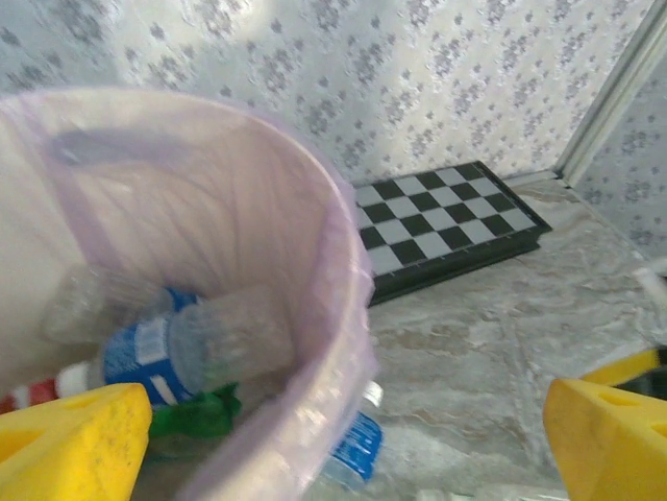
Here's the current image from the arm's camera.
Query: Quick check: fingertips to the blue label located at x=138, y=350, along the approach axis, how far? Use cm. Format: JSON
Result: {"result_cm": 14.8}
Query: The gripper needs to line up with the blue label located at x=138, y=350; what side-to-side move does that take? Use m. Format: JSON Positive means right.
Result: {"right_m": -0.138}
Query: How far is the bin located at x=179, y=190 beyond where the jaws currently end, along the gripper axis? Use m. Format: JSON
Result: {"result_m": 0.229}
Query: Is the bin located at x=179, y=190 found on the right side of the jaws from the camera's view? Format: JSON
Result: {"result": false}
